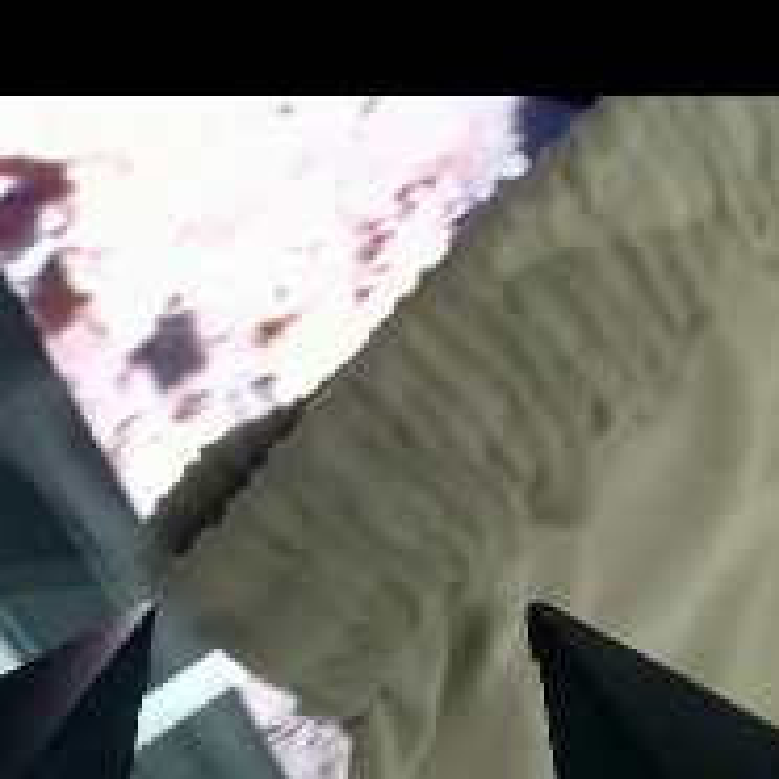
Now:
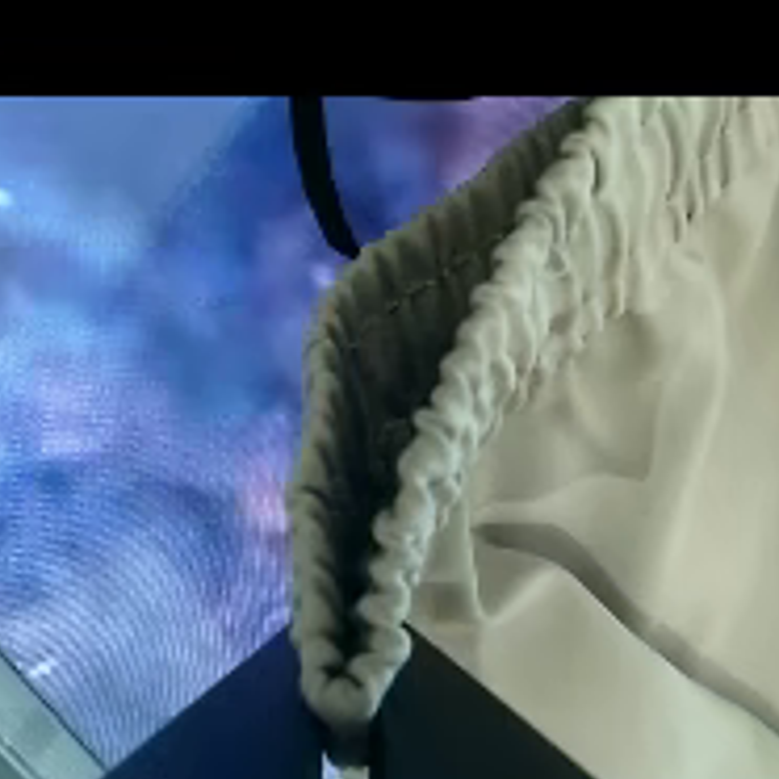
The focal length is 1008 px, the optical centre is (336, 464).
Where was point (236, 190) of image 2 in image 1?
out of view
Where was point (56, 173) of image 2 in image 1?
out of view
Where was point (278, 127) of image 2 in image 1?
out of view
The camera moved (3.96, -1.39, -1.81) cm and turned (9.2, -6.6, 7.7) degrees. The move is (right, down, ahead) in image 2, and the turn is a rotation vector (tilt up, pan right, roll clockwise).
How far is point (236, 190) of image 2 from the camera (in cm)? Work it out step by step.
In image 1: out of view, so can't triangulate
Depth by eye ~ 18.0 cm
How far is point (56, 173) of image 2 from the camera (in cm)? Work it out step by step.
In image 1: out of view, so can't triangulate
Depth by eye ~ 16.6 cm
